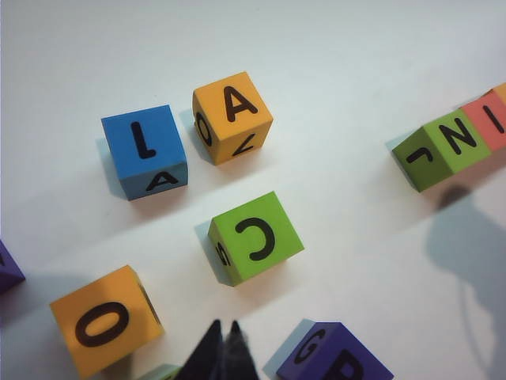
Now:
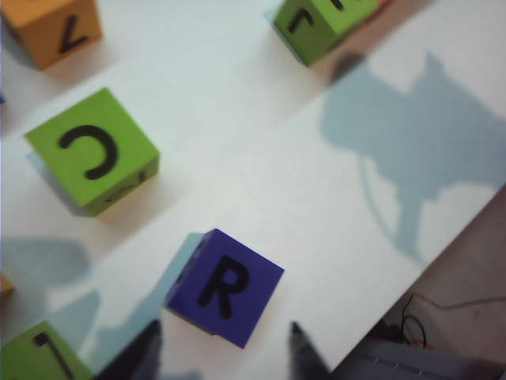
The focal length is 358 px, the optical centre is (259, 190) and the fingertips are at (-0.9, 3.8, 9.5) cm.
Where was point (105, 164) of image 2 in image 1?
[265, 250]
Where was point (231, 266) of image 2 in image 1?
[348, 360]
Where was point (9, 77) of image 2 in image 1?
[194, 167]
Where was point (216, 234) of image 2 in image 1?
[340, 328]
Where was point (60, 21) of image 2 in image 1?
[245, 137]
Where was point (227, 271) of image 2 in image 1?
[345, 363]
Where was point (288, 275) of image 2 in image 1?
out of view
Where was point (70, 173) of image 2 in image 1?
[240, 252]
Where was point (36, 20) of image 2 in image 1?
[233, 136]
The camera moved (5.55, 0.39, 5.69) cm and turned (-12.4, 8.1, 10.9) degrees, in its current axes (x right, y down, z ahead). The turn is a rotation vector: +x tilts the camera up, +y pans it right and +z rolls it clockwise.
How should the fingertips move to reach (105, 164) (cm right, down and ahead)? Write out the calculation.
In image 1: (265, 250)
Lens distortion: small
Without the rotation = (265, 250) rotated by (12.4, -8.1, -10.9) degrees = (218, 175)
Parallax in x = 218 - 105 = 113 px
Pixels from centre = 218 - 259 = -41 px
Depth = (focal length * move right - pixels from centre * move ahead) / parallax = (358 * 5.55 - (-41) * 5.69) / 113 = (1986.9 - (-233.29)) / 113 = 2220.19 / 113 = 19.6 cm
Right of the camera = (x - centre x) * depth / focal length = (105 - 259) * 19.6 / 358 = -8.4 cm
Down from the camera = (y - centre y) * depth / focal length = (164 - 190) * 19.6 / 358 = -1.4 cm
Offset = (right, down, depth) - fingertips = (-8.4, -1.4, 19.6) - (-0.9, 3.8, 9.5) = (-7.5, -5.2, 10.1) cm
Between the fingers? no
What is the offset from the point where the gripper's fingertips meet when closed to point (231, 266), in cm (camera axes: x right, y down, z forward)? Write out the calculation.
In image 1: (348, 360)
Lens distortion: small
Without the rotation = (348, 360) rotated by (12.4, -8.1, -10.9) degrees = (312, 257)
Parallax in x = 312 - 231 = 81 px
Pixels from centre = 312 - 259 = 53 px
Depth = (focal length * move right - pixels from centre * move ahead) / parallax = (358 * 5.55 - 53 * 5.69) / 81 = (1986.9 - 301.57) / 81 = 1685.33 / 81 = 20.8 cm
Right of the camera = (x - centre x) * depth / focal length = (231 - 259) * 20.8 / 358 = -1.6 cm
Down from the camera = (y - centre y) * depth / focal length = (266 - 190) * 20.8 / 358 = 4.4 cm
Offset = (right, down, depth) - fingertips = (-1.6, 4.4, 20.8) - (-0.9, 3.8, 9.5) = (-0.7, 0.6, 11.3) cm
Between the fingers? no
